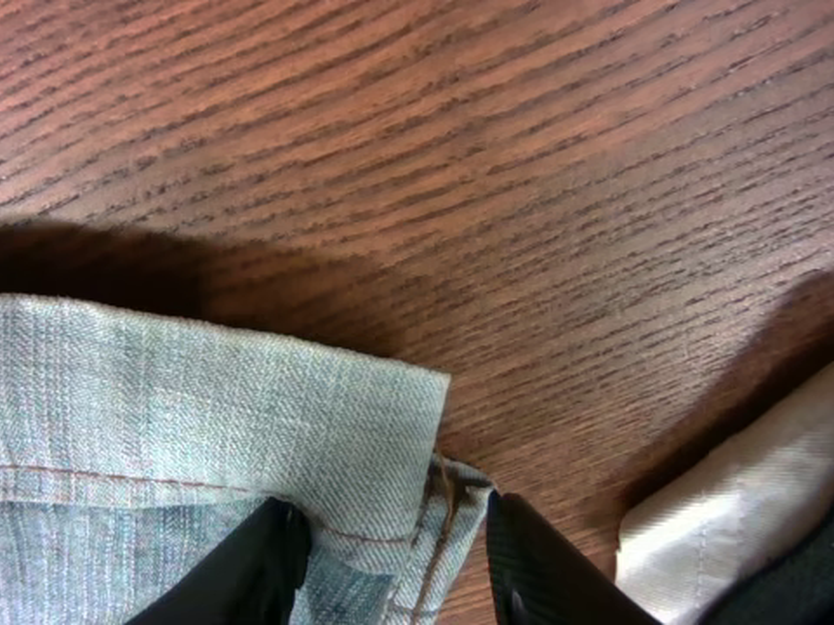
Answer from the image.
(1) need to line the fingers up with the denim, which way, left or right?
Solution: left
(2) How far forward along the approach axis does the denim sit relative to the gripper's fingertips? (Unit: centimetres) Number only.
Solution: 0.7
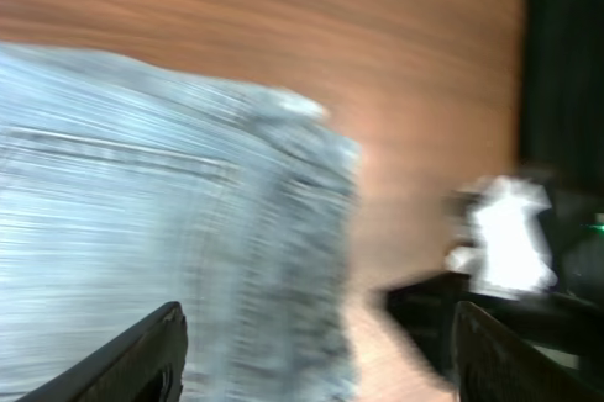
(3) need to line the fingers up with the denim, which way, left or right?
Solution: left
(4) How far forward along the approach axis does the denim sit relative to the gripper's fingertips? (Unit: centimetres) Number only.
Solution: 15.1
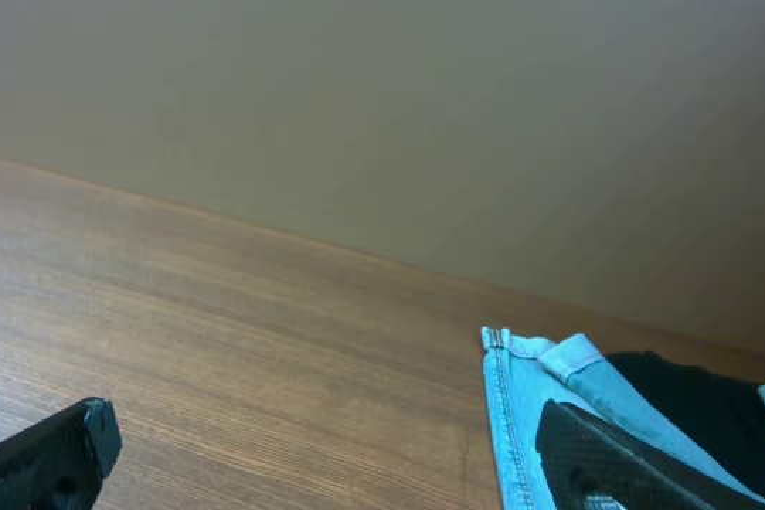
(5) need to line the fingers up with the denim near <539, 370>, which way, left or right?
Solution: right
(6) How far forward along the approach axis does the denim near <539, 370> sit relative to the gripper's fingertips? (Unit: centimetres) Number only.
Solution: 29.3
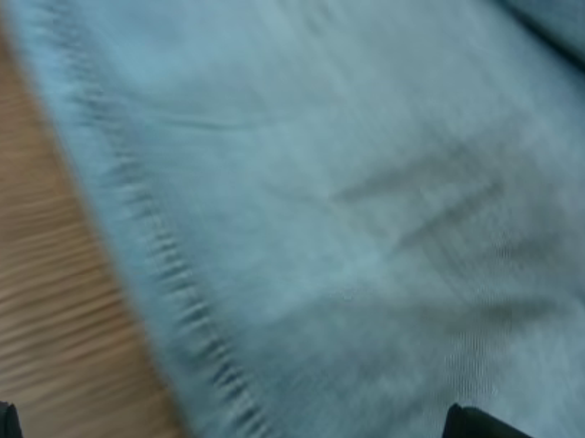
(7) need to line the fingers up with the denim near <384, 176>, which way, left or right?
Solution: right
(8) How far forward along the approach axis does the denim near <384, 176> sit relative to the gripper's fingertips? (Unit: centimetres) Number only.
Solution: 9.8
